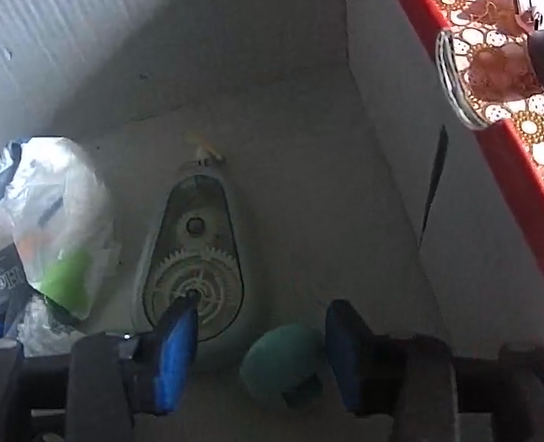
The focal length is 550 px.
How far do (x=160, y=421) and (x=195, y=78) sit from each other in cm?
14.7

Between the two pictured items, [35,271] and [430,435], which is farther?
[35,271]

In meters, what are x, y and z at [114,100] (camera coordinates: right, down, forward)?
(-0.072, -0.055, 0.239)

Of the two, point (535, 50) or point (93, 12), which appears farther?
point (535, 50)

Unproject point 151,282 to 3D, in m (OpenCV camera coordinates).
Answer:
(-0.045, 0.024, 0.202)

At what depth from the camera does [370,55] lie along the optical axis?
0.643ft

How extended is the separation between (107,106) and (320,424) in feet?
0.546

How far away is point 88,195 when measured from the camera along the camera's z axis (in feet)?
0.653

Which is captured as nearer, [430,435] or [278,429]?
[430,435]

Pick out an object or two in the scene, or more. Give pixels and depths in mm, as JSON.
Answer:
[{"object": "patterned tablecloth", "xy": [512, 33], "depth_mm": 252}, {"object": "thin white plastic bag", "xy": [64, 213], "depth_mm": 191}]

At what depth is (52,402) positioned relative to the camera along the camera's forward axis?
3.38 inches

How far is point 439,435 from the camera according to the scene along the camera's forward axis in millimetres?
65

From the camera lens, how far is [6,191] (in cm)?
17.2

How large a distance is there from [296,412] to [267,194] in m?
0.090

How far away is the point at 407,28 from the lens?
139 mm

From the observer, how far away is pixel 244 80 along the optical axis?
0.245 meters

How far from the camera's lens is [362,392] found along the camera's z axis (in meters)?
0.099

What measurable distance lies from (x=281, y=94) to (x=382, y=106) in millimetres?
62
